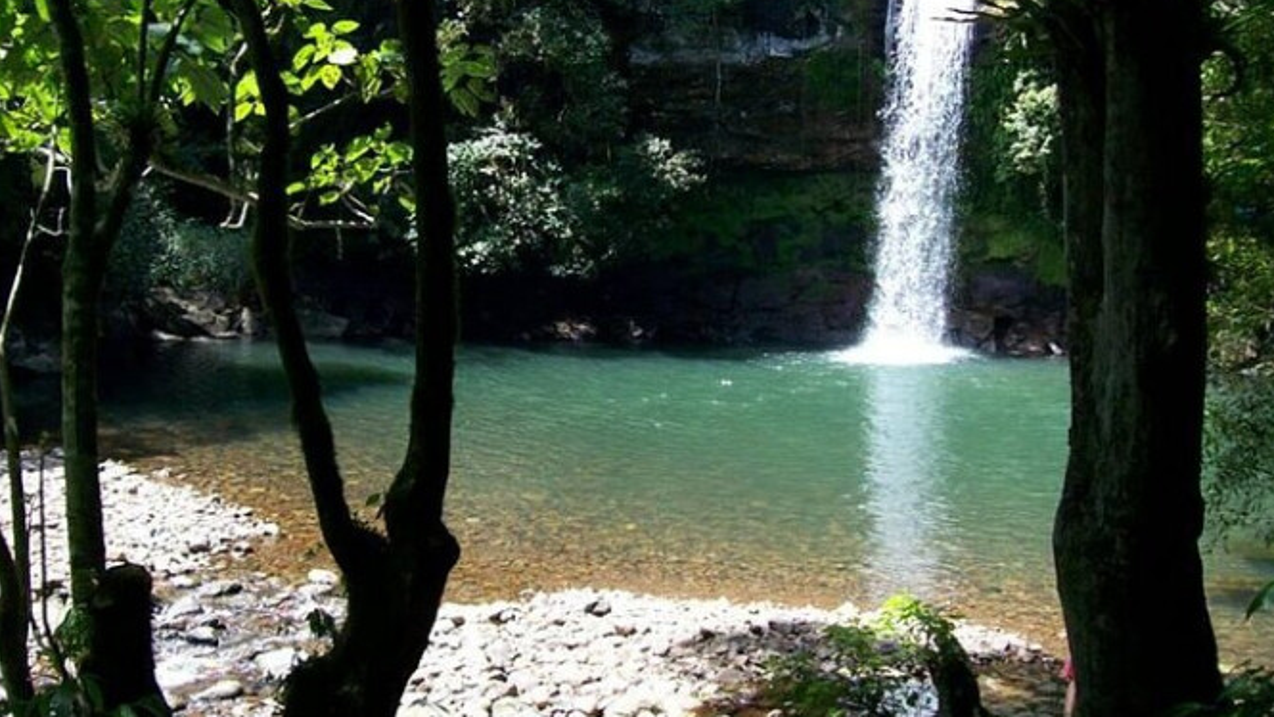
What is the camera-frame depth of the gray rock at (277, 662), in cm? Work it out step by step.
Edges: (254, 661), (299, 661)
Physical size across the line of sight ≈ 23.5 cm
Apparent size = 299 - 254 = 45 px
Focal length ≈ 1240 px
Distance from the camera = focal length * physical size / apparent size = 1240 * 23.5 / 45 = 647.6 cm
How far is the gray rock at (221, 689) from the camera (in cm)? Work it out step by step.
Edges: (193, 695), (243, 689)
Physical size across the line of sight ≈ 24.4 cm
Apparent size = sqrt((243 - 193)^2 + (695 - 689)^2) = 50 px
Distance from the camera = focal length * physical size / apparent size = 1240 * 24.4 / 50 = 605.1 cm
